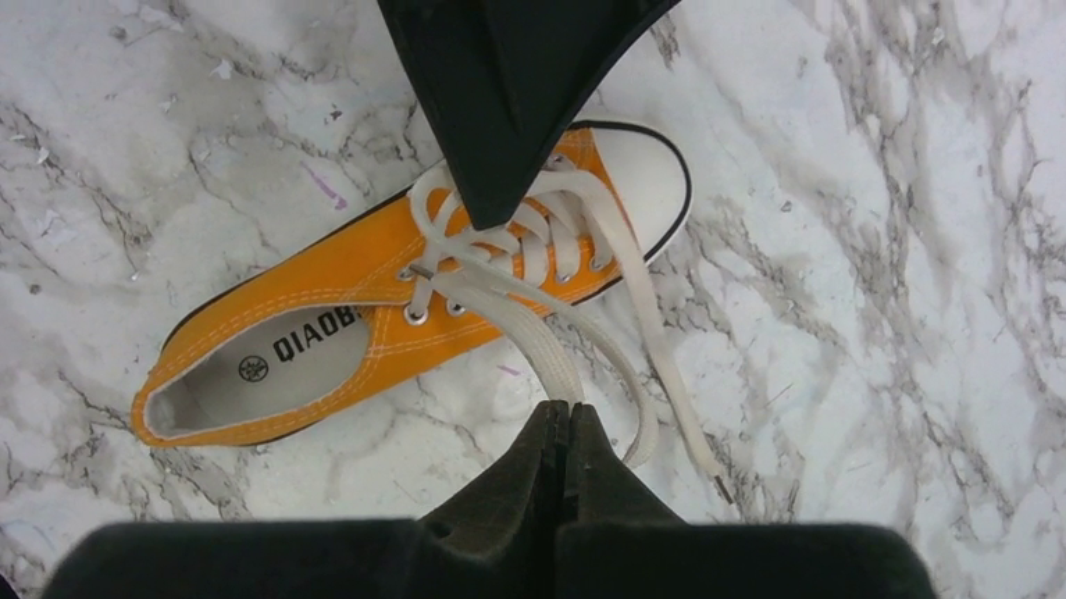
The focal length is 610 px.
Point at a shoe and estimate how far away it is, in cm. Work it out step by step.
Position in the image: (337, 323)
Edges: (161, 354), (689, 208)
Size in pixels = √((689 − 161)² + (354 − 208)²) = 548 px
Physical size ≈ 22.4 cm
Depth = focal length × physical size / size in pixels = 610 × 22.4 / 548 = 24.9 cm
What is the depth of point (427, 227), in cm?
24.5
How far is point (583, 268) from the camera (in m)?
0.27
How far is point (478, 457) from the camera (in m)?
0.31
